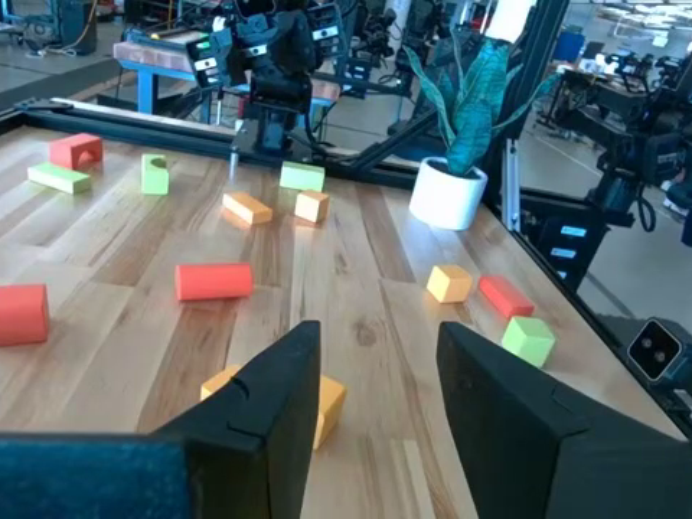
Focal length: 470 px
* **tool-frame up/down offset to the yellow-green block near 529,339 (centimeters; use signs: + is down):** 14.1
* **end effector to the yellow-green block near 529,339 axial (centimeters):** 25.5
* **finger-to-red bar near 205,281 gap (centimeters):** 30.7
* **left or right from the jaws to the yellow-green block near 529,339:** right
